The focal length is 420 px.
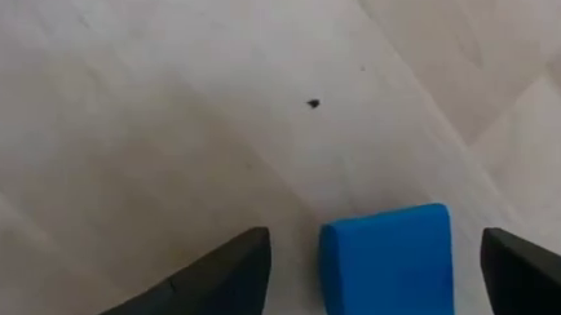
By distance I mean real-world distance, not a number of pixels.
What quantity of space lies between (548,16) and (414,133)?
5.7 cm

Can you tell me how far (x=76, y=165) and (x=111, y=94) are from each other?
1.8 centimetres

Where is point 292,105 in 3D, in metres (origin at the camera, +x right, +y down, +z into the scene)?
(0.004, -0.014, 0.110)

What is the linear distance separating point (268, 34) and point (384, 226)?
0.06 metres

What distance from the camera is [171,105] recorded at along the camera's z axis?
0.348 ft

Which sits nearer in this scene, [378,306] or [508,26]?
[378,306]

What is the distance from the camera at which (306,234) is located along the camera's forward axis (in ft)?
0.37

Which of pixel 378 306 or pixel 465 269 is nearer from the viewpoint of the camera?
pixel 378 306

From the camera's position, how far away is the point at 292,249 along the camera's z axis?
11.3 cm

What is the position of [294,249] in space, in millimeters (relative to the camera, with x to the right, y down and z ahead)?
(4, 25, 113)

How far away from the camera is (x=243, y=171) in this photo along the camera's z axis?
110mm

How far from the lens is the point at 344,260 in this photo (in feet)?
0.30

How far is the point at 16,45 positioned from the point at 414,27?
0.316ft

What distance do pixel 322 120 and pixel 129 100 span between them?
47 mm

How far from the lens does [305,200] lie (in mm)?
113

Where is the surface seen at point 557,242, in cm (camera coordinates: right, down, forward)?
(9.1, 2.8, 12.6)

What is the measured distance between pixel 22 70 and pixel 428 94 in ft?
0.33

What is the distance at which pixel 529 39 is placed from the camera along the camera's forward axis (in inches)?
4.69

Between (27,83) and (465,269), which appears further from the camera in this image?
(465,269)

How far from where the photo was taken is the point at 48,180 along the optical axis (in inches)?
4.07

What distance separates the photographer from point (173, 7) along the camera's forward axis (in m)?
0.10
